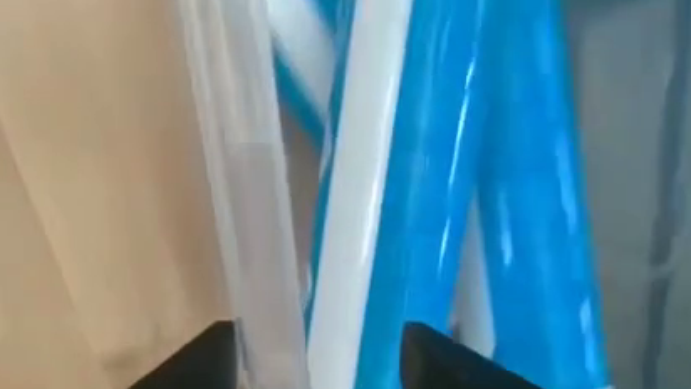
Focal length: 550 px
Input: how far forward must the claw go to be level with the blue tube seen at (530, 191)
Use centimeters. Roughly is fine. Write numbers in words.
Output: seven centimetres
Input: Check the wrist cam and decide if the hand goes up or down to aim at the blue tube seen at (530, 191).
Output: up
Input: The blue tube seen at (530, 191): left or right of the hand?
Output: right
